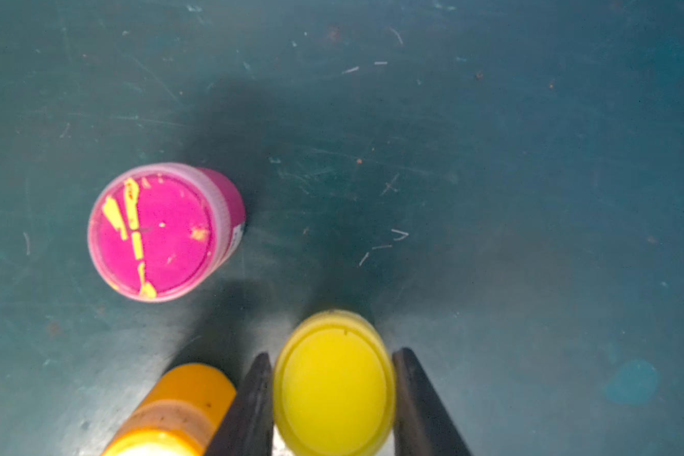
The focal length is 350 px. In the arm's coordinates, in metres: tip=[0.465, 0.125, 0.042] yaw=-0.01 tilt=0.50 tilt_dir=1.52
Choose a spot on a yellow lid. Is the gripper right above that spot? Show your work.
Yellow lid: at (332, 389)
Where the gripper would land: (329, 377)
Error right in the image ≈ 0.001 m
Error up in the image ≈ 0.000 m
Image right, in the arm's axes = (cos(yaw), sin(yaw)) = (cos(-0.01), sin(-0.01)) = (1.000, -0.010)
Image up, in the arm's axes = (-sin(yaw), cos(yaw)) = (0.010, 1.000)
Move = error right × image right + error up × image up = 0.001 × (1.000, -0.010) + 0.000 × (0.010, 1.000) = (0.001, 0.000) m
Goal = tip + move = (0.465, 0.125) + (0.001, 0.000) = (0.466, 0.125) m
Length of the move = √(0.001² + 0.000²) = 0.001 m
Lined up (within 0.02 m)? 0.001 < 0.02, so yes
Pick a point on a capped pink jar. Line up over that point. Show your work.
Capped pink jar: at (158, 232)
Where the gripper would land: (329, 377)
Error right in the image ≈ -0.044 m
Error up in the image ≈ 0.037 m
Image right, in the arm's axes = (cos(yaw), sin(yaw)) = (cos(-0.01), sin(-0.01)) = (1.000, -0.010)
Image up, in the arm's axes = (-sin(yaw), cos(yaw)) = (0.010, 1.000)
Move = error right × image right + error up × image up = -0.044 × (1.000, -0.010) + 0.037 × (0.010, 1.000) = (-0.044, 0.037) m
Goal = tip + move = (0.465, 0.125) + (-0.044, 0.037) = (0.421, 0.162) m
Length of the move = √((-0.044)² + 0.037²) = 0.057 m
Lined up before moving (within 0.02 m)? 0.057 ≥ 0.02, so no
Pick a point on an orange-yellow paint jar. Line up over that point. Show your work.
Orange-yellow paint jar: at (165, 423)
Where the gripper would land: (329, 377)
Error right in the image ≈ -0.044 m
Error up in the image ≈ -0.011 m
Image right, in the arm's axes = (cos(yaw), sin(yaw)) = (cos(-0.01), sin(-0.01)) = (1.000, -0.010)
Image up, in the arm's axes = (-sin(yaw), cos(yaw)) = (0.010, 1.000)
Move = error right × image right + error up × image up = -0.044 × (1.000, -0.010) + (-0.011) × (0.010, 1.000) = (-0.044, -0.011) m
Goal = tip + move = (0.465, 0.125) + (-0.044, -0.011) = (0.421, 0.114) m
Length of the move = √((-0.044)² + (-0.011)²) = 0.045 m
Lined up before moving (within 0.02 m)? 0.045 ≥ 0.02, so no
